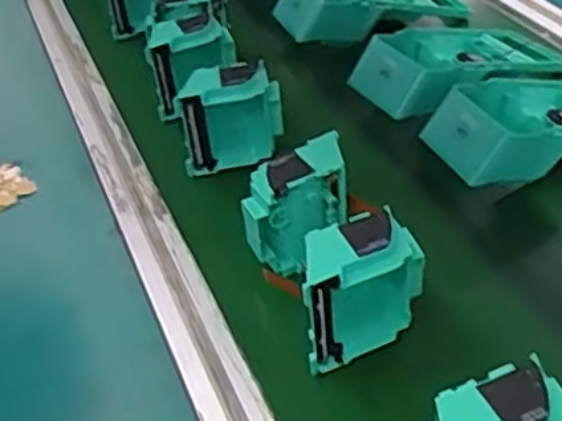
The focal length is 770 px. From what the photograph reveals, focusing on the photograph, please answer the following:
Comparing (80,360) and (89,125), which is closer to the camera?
(80,360)

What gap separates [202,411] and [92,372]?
100 mm

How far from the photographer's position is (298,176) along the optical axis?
484mm

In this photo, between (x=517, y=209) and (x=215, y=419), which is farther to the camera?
(x=517, y=209)

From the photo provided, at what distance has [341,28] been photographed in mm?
740

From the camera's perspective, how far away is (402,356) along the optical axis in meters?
0.45

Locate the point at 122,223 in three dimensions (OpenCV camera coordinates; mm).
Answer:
(-116, 9, 572)

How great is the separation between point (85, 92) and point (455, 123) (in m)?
0.35

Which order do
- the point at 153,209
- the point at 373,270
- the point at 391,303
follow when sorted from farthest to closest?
the point at 153,209, the point at 391,303, the point at 373,270

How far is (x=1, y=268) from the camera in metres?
0.56

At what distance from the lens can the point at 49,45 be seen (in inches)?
33.49

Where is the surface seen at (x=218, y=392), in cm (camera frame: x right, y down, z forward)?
(-3.6, 10.4, 44.4)

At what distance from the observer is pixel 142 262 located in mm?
536

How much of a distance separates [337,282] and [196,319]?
11.7 cm

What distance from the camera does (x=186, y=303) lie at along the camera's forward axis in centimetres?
50.3

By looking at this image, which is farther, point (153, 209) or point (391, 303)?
point (153, 209)

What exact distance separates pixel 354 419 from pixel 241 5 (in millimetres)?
491

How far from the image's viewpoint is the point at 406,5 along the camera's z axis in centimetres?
75.3

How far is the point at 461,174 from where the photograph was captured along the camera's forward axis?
21.35 inches

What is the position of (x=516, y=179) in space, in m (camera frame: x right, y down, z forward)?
(0.168, -0.022, 0.548)

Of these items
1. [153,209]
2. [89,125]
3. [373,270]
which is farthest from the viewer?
[89,125]

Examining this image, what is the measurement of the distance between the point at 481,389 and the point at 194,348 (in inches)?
7.33

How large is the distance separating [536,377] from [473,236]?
18.4 cm
